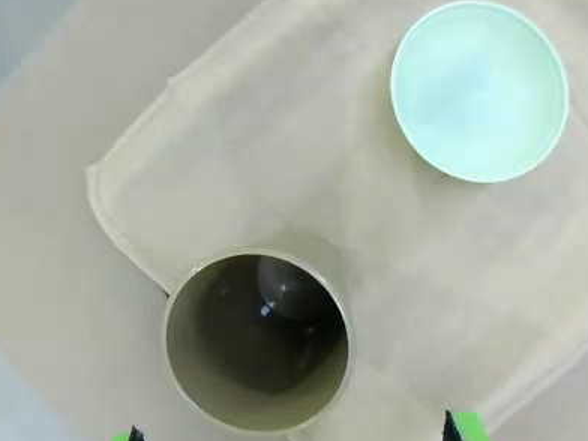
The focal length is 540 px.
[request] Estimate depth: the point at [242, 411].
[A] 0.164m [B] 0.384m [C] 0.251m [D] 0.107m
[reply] [C] 0.251m
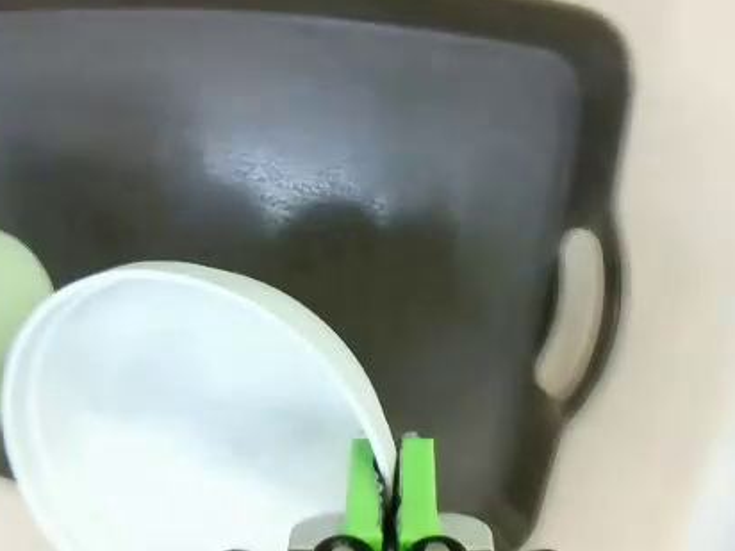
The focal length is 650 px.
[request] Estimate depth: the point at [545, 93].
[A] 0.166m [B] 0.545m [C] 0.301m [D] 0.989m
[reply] [C] 0.301m
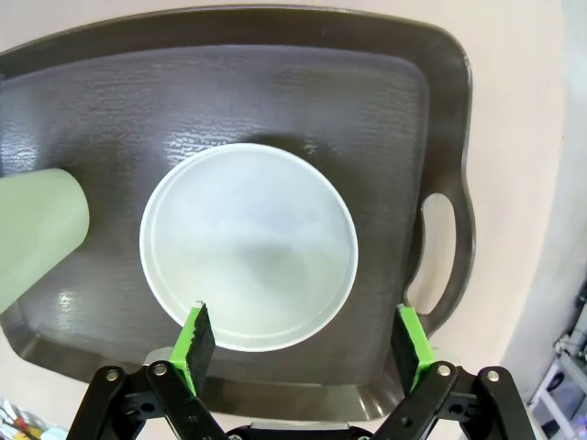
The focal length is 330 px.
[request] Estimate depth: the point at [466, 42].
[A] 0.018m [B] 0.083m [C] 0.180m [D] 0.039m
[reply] [C] 0.180m
